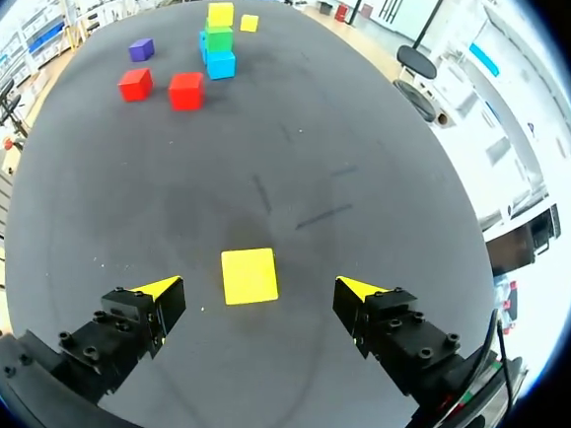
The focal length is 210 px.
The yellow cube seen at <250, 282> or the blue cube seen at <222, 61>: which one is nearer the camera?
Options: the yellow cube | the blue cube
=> the yellow cube
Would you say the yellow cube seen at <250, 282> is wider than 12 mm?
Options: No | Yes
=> Yes
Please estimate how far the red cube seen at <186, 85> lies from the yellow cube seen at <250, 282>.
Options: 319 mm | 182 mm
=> 182 mm
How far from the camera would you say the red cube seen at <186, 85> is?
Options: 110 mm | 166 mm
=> 166 mm
